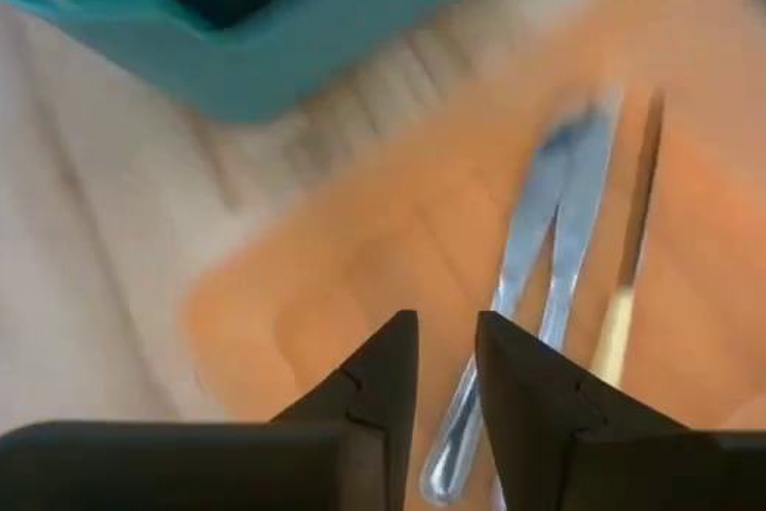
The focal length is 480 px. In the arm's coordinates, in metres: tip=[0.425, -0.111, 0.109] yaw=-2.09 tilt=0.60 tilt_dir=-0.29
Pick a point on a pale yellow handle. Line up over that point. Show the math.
Pale yellow handle: at (607, 365)
Going straight down, the gripper lands at: (469, 345)
Offset right in the picture ~ 0.062 m
Offset up in the picture ~ -0.010 m
Picture right, in the arm's axes = (cos(yaw), sin(yaw)) = (cos(-2.09), sin(-2.09)) = (-0.496, -0.868)
Picture up, in the arm's axes = (-sin(yaw), cos(yaw)) = (0.868, -0.496)
Move = offset right * picture right + offset up * picture up = 0.062 * (-0.496, -0.868) + (-0.010) * (0.868, -0.496) = (-0.039, -0.049) m
Target = tip + move = (0.425, -0.111) + (-0.039, -0.049) = (0.386, -0.160) m
Length of the move = sqrt((-0.039)**2 + (-0.049)**2) = 0.063 m
Lined up before the move (within 0.02 m)? 0.063 >= 0.02, so no
